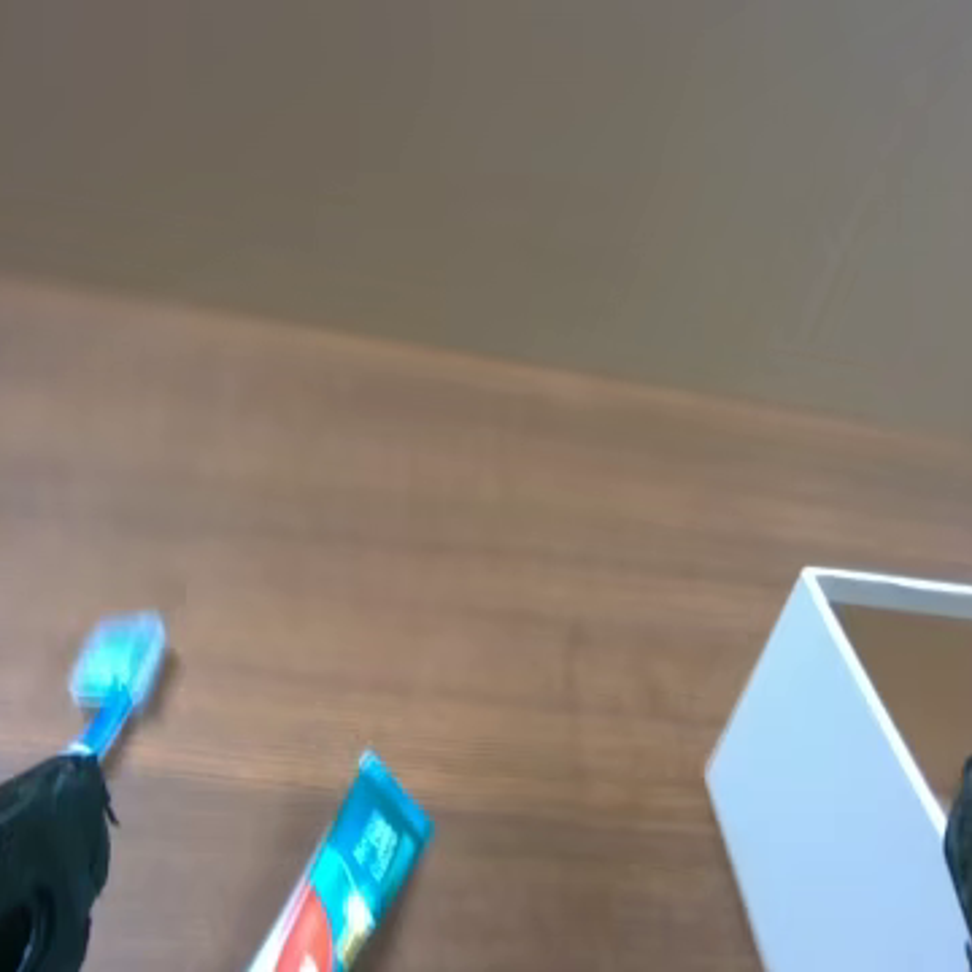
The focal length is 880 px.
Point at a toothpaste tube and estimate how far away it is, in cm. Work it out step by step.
Pixel: (379, 835)
Opposite edges: (310, 862), (389, 905)
Size in pixels = √((389 - 310)² + (905 - 862)²) = 90 px
Actual size ≈ 2.5 cm
Depth = focal length × actual size / size in pixels = 880 × 2.5 / 90 = 24.4 cm
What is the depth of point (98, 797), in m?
0.095
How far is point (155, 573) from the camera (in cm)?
36.2
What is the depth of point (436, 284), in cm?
58.2
